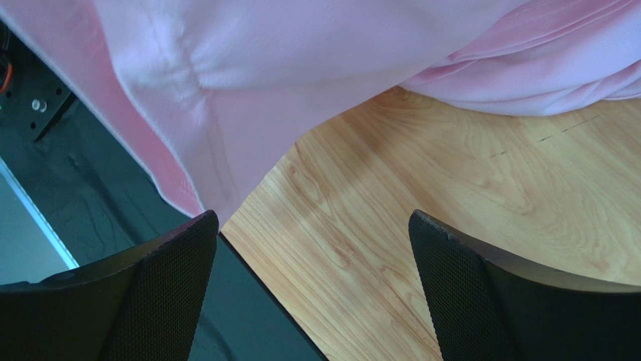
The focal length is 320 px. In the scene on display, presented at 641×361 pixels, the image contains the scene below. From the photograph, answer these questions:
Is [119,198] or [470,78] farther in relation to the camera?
[119,198]

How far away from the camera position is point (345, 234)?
223 mm

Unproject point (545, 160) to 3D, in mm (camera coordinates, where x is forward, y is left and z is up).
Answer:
(193, -138, 12)

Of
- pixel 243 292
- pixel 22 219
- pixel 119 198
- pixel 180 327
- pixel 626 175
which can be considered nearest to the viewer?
pixel 180 327

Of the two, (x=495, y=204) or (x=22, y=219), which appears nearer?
(x=495, y=204)

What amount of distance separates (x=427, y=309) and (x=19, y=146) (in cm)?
36.8

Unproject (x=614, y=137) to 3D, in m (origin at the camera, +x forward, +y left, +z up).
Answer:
(0.185, -0.173, 0.024)

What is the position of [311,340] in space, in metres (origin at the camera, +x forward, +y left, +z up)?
(0.229, 0.004, -0.115)

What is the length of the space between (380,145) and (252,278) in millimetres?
133

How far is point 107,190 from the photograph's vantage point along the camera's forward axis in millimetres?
268

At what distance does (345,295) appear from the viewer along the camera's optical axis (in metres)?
0.22

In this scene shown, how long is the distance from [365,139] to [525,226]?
0.11m

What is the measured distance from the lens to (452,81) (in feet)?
0.64

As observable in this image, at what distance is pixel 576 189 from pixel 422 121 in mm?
98

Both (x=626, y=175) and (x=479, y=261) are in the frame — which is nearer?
(x=479, y=261)

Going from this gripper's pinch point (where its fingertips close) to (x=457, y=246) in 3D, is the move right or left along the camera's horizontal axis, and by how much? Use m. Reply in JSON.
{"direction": "right", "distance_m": 0.045}

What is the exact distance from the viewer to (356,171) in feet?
0.73

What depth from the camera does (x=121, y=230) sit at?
264 millimetres

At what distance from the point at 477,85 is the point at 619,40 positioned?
63mm

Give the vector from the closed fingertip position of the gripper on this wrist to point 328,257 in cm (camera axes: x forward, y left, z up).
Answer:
(7.7, -0.9, -3.8)

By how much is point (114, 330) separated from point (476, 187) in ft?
0.65

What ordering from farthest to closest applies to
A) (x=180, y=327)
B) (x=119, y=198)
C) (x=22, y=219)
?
1. (x=22, y=219)
2. (x=119, y=198)
3. (x=180, y=327)

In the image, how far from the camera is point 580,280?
0.07 metres

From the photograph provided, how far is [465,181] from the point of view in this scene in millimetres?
204

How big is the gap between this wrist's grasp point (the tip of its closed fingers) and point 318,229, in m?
0.08

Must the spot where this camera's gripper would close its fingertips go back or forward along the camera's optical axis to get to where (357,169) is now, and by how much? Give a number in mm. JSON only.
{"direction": "forward", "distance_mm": 72}

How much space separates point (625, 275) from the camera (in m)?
0.18
